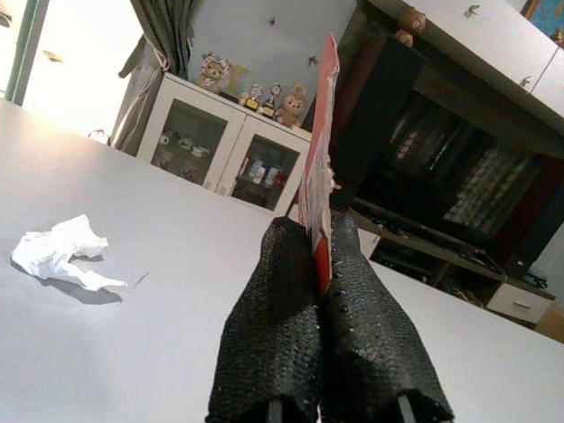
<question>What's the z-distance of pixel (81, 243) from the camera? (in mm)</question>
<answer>Approximately 333 mm.</answer>
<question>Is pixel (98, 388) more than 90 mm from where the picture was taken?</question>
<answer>yes</answer>
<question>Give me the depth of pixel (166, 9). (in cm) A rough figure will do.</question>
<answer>About 151 cm from the camera.</answer>
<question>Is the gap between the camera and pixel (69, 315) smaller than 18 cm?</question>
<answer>no</answer>
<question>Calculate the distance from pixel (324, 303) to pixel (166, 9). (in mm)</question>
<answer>They're about 1762 mm apart.</answer>
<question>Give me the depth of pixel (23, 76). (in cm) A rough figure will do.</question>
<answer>It's about 150 cm away.</answer>
